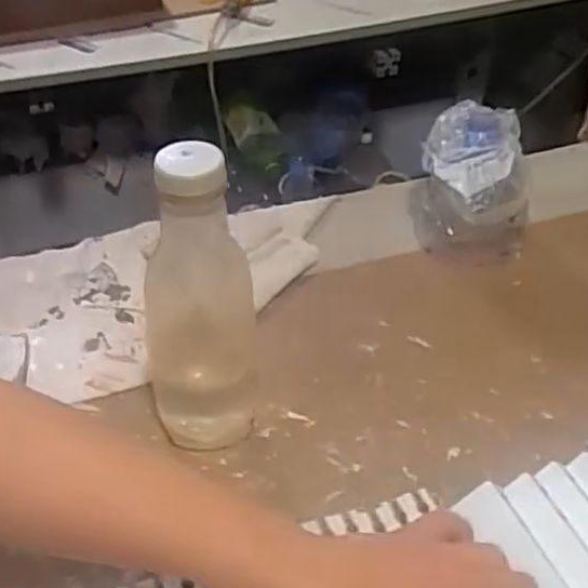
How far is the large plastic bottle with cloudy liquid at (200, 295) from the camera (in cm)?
48.7
